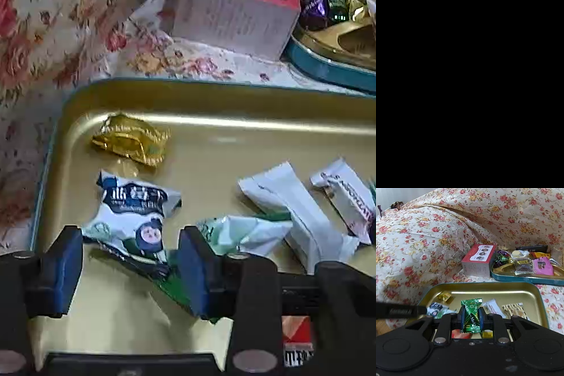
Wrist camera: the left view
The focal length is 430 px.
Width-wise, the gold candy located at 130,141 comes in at 2.7 centimeters.
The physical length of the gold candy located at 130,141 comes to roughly 4.6 centimeters.
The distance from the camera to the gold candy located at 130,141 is 27.3 centimeters.
